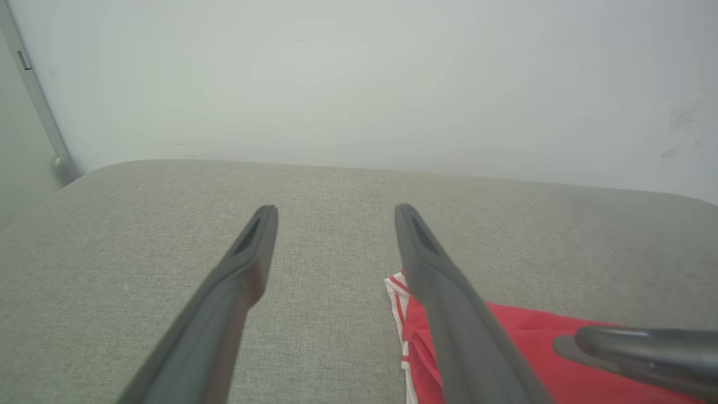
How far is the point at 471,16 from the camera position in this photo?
518 millimetres

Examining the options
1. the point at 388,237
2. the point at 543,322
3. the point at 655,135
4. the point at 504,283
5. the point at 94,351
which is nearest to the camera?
the point at 94,351

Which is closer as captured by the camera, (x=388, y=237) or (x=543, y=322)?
(x=543, y=322)

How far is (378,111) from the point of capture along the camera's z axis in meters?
0.609

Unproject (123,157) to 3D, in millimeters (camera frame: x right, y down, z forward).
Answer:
(-552, -105, 662)

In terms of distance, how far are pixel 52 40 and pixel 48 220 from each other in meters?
0.468

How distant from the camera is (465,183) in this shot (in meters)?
0.457

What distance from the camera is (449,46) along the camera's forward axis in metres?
0.544

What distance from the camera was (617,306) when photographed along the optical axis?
27.6 cm

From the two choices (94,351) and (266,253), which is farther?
(94,351)

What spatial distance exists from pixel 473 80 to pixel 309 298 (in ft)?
1.733

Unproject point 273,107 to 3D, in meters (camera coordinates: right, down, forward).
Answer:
(-0.177, -0.196, 0.600)

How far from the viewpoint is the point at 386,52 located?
54.7 cm

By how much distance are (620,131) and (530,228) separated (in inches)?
19.44

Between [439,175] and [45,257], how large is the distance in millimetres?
485

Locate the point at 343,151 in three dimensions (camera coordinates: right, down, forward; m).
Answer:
(-0.035, -0.113, 0.657)

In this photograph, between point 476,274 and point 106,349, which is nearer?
point 106,349

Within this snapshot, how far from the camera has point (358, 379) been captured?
0.204 meters

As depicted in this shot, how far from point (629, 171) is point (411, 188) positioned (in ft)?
2.063

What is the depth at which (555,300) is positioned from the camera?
275 millimetres

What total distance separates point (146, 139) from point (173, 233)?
47.6 cm

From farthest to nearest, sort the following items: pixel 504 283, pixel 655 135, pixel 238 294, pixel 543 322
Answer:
1. pixel 655 135
2. pixel 504 283
3. pixel 543 322
4. pixel 238 294

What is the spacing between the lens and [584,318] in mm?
260
